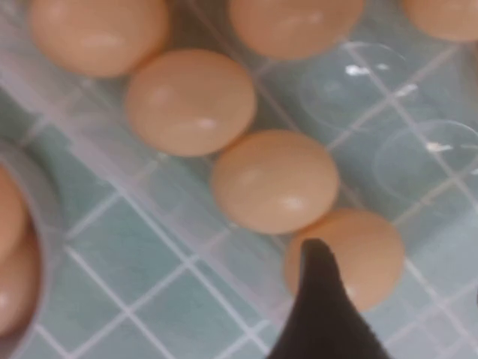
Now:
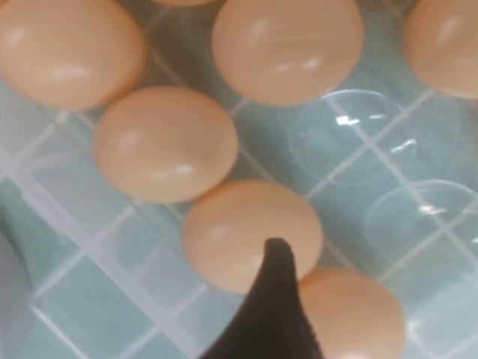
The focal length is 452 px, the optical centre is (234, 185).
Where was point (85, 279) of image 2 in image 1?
[117, 219]
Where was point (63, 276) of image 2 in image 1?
[97, 216]
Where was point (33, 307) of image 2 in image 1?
[66, 247]
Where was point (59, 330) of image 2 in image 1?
[91, 267]
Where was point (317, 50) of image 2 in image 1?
out of view
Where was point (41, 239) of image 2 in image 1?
[78, 180]
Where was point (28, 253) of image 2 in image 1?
[65, 193]
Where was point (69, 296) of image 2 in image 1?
[102, 235]
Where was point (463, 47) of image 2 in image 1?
out of view
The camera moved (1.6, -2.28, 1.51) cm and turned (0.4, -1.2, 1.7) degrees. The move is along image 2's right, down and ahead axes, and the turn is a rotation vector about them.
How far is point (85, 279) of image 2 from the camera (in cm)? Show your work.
In image 1: (117, 219)
Lens distortion: small
Corrected for the turn = (117, 219) rotated by (-0.4, 1.2, -1.7) degrees = (128, 225)
Shift in y = 225 - 279 = -54 px
Pixels from centre = 225 - 185 = 40 px
Depth = (focal length * move down - pixels from centre * move ahead) / shift = (452 * (-2.28) - 40 * 1.51) / (-54) = (-1030.56 - 60.4) / (-54) = -1090.96 / (-54) = 20.2 cm
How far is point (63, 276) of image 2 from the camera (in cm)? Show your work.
In image 1: (97, 216)
Lens distortion: small
Corrected for the turn = (97, 216) rotated by (-0.4, 1.2, -1.7) degrees = (108, 223)
Shift in y = 223 - 276 = -53 px
Pixels from centre = 223 - 185 = 38 px
Depth = (focal length * move down - pixels from centre * move ahead) / shift = (452 * (-2.28) - 38 * 1.51) / (-53) = (-1030.56 - 57.38) / (-53) = -1087.94 / (-53) = 20.5 cm
